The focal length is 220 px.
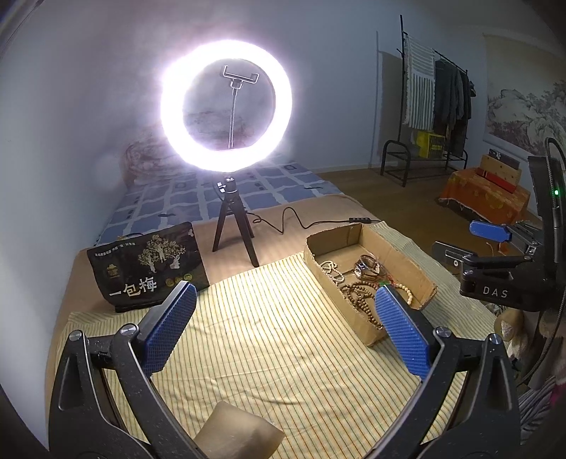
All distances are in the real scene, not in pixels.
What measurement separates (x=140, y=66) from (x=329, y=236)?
59.34 inches

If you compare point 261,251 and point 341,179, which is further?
point 341,179

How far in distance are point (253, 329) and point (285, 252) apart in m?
0.225

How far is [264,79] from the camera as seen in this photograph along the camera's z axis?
35.8 cm

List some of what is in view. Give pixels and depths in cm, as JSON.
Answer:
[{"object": "box", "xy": [357, 232], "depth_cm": 51.8}]

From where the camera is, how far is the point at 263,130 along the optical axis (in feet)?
1.347

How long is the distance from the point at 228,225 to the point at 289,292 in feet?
1.023

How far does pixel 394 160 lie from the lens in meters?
2.221

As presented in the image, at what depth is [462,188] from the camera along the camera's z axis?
47.87 inches

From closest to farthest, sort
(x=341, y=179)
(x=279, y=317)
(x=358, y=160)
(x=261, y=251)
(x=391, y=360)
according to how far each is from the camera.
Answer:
(x=391, y=360)
(x=279, y=317)
(x=261, y=251)
(x=341, y=179)
(x=358, y=160)

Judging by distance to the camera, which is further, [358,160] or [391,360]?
[358,160]

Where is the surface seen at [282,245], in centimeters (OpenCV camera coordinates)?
(-0.2, 5.7, 55.1)

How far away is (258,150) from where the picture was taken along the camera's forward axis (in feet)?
1.392

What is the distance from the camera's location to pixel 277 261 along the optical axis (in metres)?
0.492

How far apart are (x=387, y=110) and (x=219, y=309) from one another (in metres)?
2.363

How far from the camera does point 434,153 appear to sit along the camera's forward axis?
179.6 cm

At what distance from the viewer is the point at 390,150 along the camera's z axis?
2.007 meters

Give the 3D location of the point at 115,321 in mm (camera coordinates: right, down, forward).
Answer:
(-340, 200, 311)
